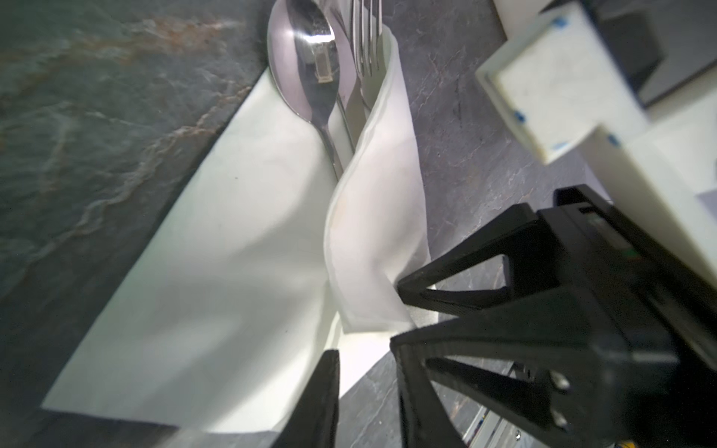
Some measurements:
How much distance lies between the fork @ (364, 38) and the spoon @ (306, 65), point to point?
~0.04 m

Along the viewing direction, how far away is the white paper napkin @ (217, 271)?
Approximately 0.10 m.

How far would I have to move to get from the white paper napkin @ (217, 271) to pixel (159, 19) in a straight line?
About 0.09 m.

